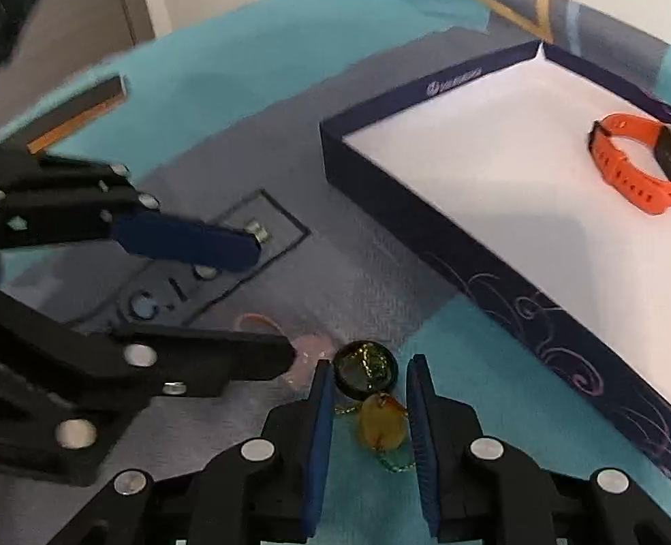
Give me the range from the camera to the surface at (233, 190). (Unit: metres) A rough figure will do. 0.20
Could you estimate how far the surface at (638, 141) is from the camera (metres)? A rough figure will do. 0.19
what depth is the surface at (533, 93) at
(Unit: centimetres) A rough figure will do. 23
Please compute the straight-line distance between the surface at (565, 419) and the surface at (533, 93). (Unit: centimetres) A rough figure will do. 21
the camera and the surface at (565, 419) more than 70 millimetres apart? yes
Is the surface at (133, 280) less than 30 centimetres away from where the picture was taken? yes
